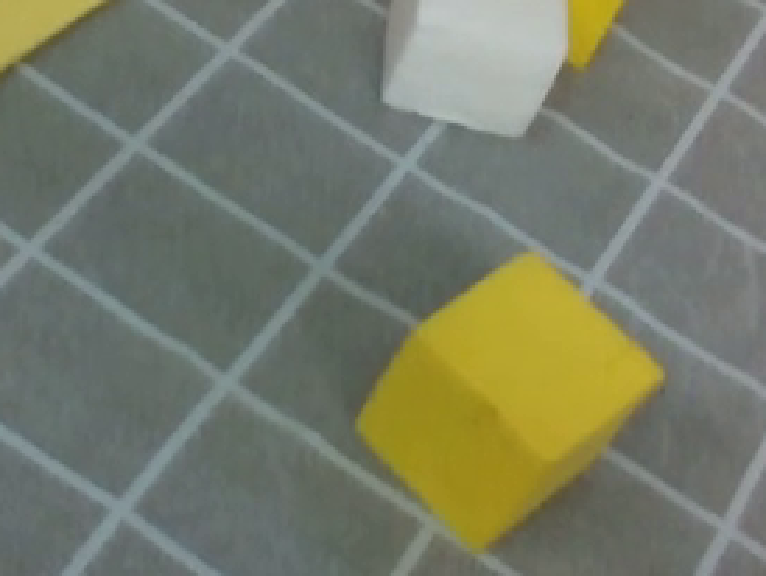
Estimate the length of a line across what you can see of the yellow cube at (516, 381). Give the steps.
Physical size ~ 4.9 cm
Edges: (409, 489), (593, 305)
Apparent size = sqrt((593 - 409)**2 + (489 - 305)**2) = 260 px
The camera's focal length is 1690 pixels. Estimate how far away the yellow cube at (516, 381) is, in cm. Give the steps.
Depth = focal length * physical size / apparent size = 1690 * 4.9 / 260 = 31.9 cm
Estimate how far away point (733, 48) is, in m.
0.431
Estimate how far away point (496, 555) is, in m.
0.328
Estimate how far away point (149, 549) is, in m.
0.311
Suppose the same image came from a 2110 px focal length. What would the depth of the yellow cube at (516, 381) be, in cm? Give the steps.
Depth = focal length * physical size / apparent size = 2110 * 4.9 / 260 = 39.8 cm
